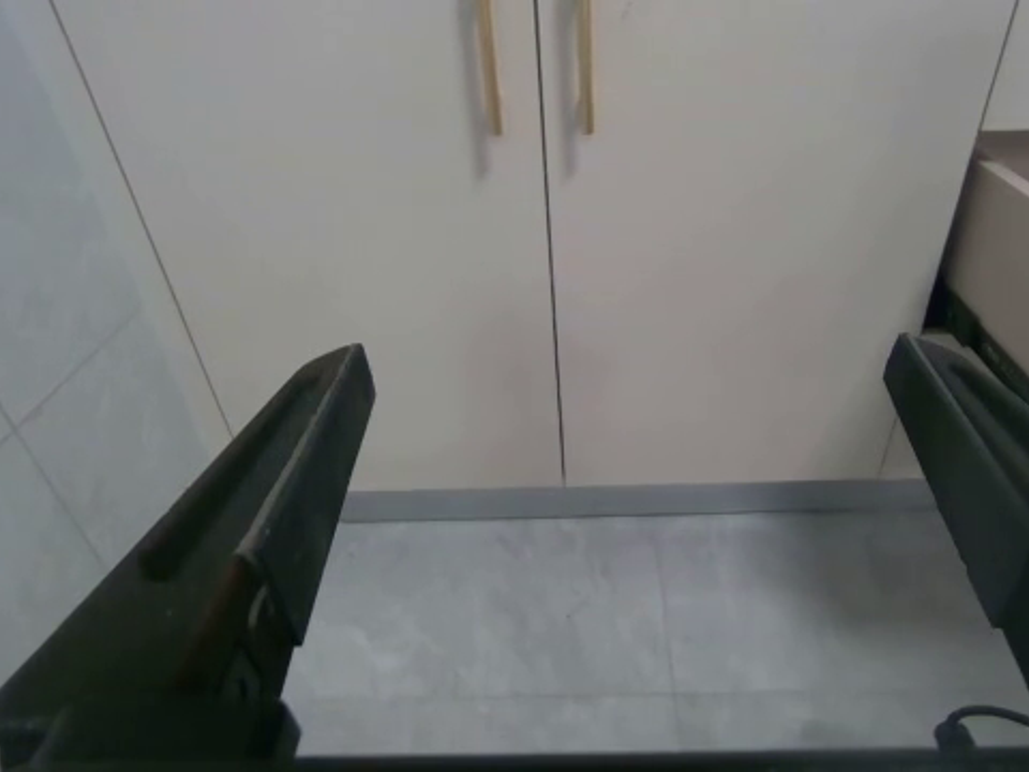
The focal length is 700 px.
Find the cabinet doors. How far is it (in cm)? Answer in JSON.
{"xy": [541, 217], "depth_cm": 69.8}
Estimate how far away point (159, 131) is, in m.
0.643
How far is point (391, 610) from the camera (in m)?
0.920
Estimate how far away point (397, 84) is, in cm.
61.9
